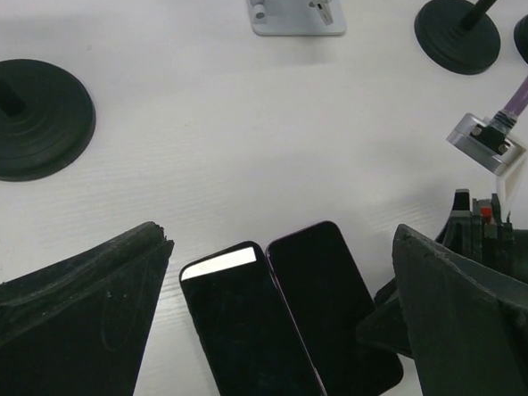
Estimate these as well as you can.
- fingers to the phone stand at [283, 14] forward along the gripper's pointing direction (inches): 13.3
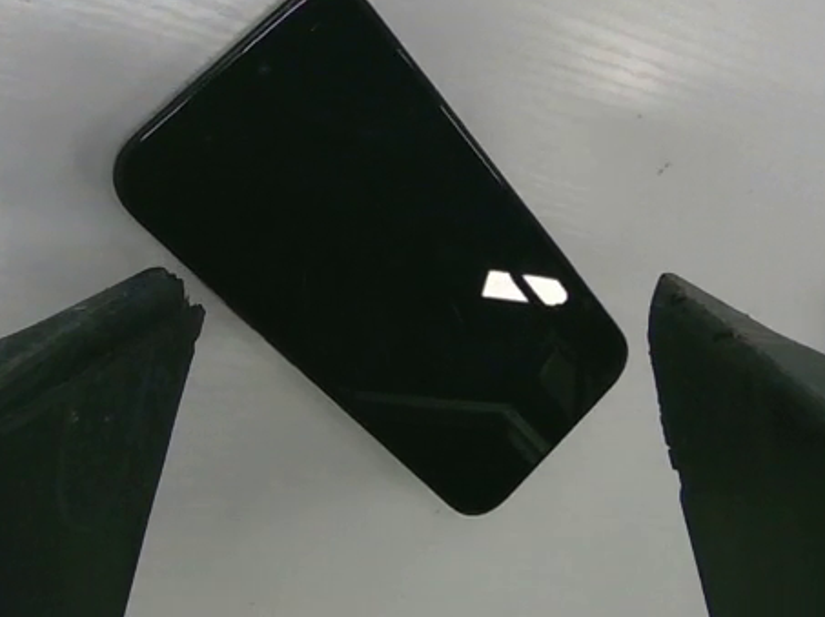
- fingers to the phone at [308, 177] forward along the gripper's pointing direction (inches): 1.6
